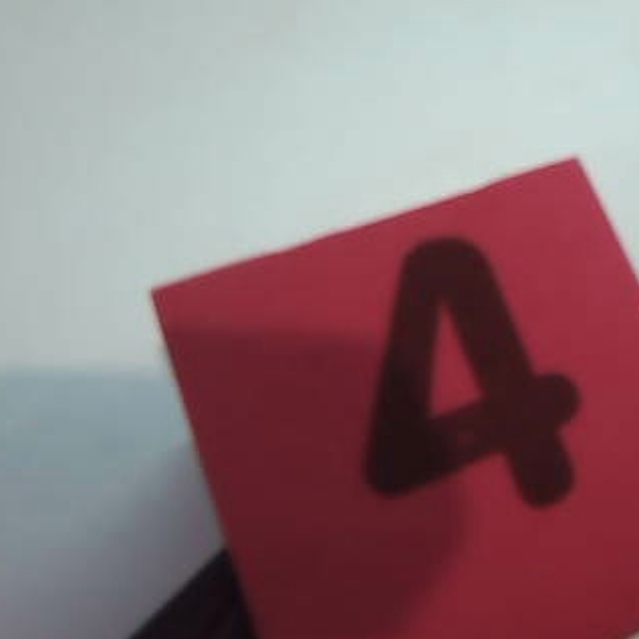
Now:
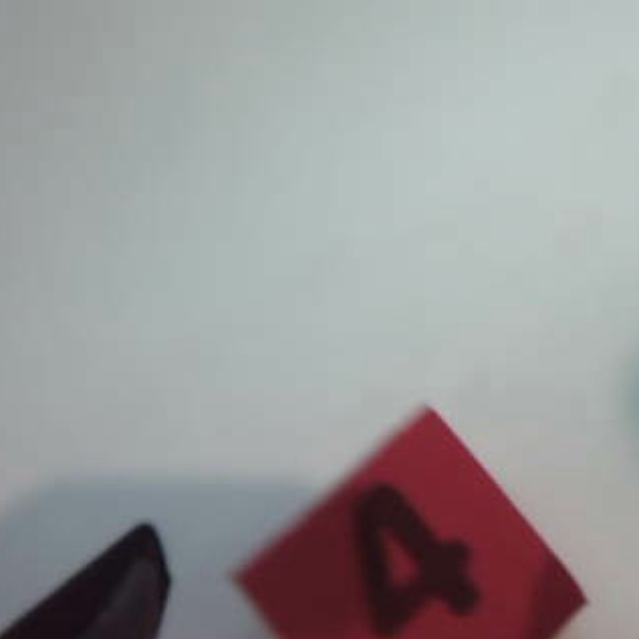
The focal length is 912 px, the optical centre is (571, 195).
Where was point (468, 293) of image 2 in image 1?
[477, 92]
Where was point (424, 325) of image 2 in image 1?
[407, 127]
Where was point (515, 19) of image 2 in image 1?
out of view
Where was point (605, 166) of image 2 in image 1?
out of view
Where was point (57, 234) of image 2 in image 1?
out of view
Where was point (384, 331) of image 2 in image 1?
[345, 127]
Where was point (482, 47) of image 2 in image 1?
out of view
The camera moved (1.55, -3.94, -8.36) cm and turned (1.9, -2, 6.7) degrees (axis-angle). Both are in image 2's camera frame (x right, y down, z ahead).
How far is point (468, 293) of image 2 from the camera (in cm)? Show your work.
Match in image 1: (477, 92)
Lens distortion: small
Without the rotation = (477, 92) rotated by (-1.9, 2, -6.7) degrees = (500, 132)
Parallax in y = 132 - 293 = -161 px
Pixels from centre = 132 - 195 = -63 px
Depth = (focal length · move down - pixels from centre · move ahead) / parallax = (912 · (-3.94) - (-63) · (-8.36)) / (-161) = (-3593.28 - 526.68) / (-161) = -4119.96 / (-161) = 25.6 cm
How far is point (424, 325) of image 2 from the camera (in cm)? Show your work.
Match in image 1: (407, 127)
Lens distortion: small
Without the rotation = (407, 127) rotated by (-1.9, 2, -6.7) degrees = (435, 175)
Parallax in y = 175 - 325 = -150 px
Pixels from centre = 175 - 195 = -20 px
Depth = (focal length · move down - pixels from centre · move ahead) / parallax = (912 · (-3.94) - (-20) · (-8.36)) / (-150) = (-3593.28 - 167.2) / (-150) = -3760.48 / (-150) = 25.1 cm
